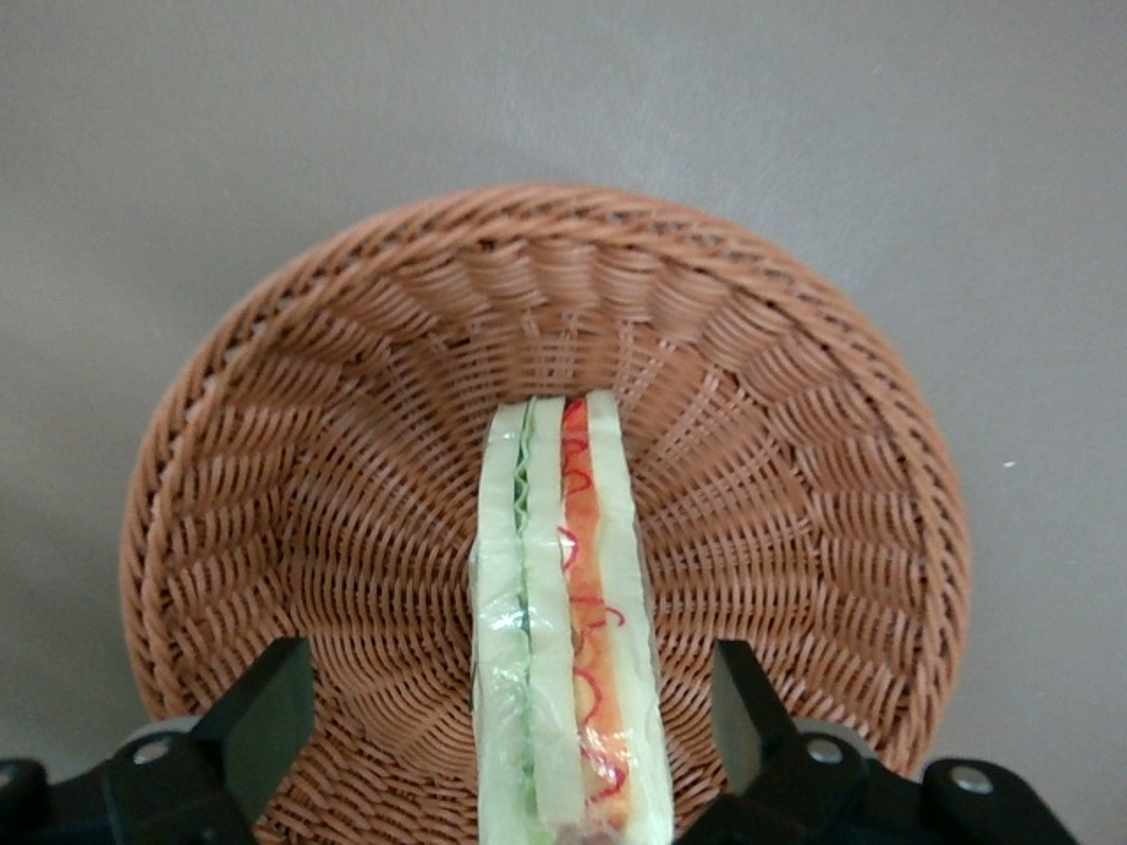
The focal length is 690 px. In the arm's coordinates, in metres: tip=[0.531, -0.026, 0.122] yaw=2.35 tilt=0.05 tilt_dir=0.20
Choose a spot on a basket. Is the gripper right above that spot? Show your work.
Basket: pixel (353, 352)
Where the gripper would land: (530, 576)
Offset right in the picture ≈ -0.068 m
Offset up in the picture ≈ 0.063 m
Picture right, in the arm's axes = (cos(yaw), sin(yaw)) = (cos(2.35), sin(2.35)) = (-0.703, 0.711)
Picture up, in the arm's axes = (-sin(yaw), cos(yaw)) = (-0.711, -0.703)
Move = offset right × picture right + offset up × picture up = -0.068 × (-0.703, 0.711) + 0.063 × (-0.711, -0.703) = (0.003, -0.093) m
New position = tip + move = (0.531, -0.026) + (0.003, -0.093) = (0.534, -0.119) m
Distance to move = √(0.003² + (-0.093)²) = 0.093 m
Lined up (within 0.02 m)? 0.093 ≥ 0.02, so no
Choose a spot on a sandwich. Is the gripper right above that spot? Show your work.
Sandwich: pixel (564, 617)
Where the gripper would land: (530, 576)
Offset right in the picture ≈ 0.010 m
Offset up in the picture ≈ -0.008 m
Picture right, in the arm's axes = (cos(yaw), sin(yaw)) = (cos(2.35), sin(2.35)) = (-0.703, 0.711)
Picture up, in the arm's axes = (-sin(yaw), cos(yaw)) = (-0.711, -0.703)
Move = offset right × picture right + offset up × picture up = 0.010 × (-0.703, 0.711) + (-0.008) × (-0.711, -0.703) = (-0.001, 0.013) m
New position = tip + move = (0.531, -0.026) + (-0.001, 0.013) = (0.530, -0.013) m
Distance to move = √((-0.001)² + 0.013²) = 0.013 m
Lined up (within 0.02 m)? 0.013 < 0.02, so yes
